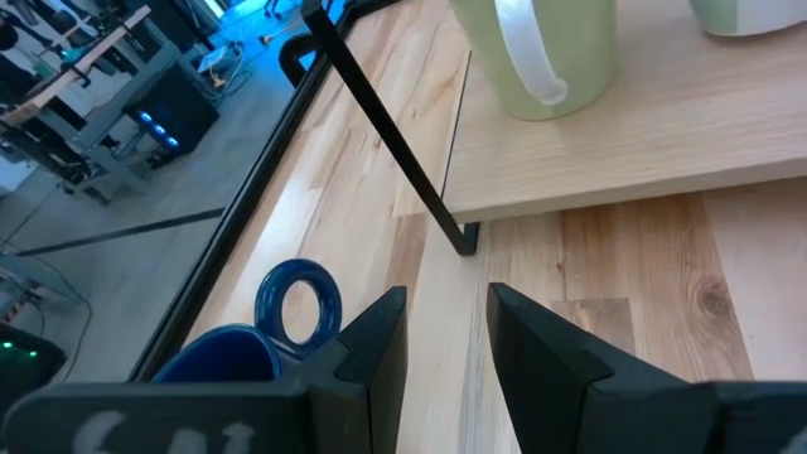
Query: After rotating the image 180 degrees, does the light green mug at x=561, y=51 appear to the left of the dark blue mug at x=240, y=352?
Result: yes
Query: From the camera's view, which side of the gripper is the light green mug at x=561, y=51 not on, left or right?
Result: left
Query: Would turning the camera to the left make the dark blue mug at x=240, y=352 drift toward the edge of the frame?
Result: no
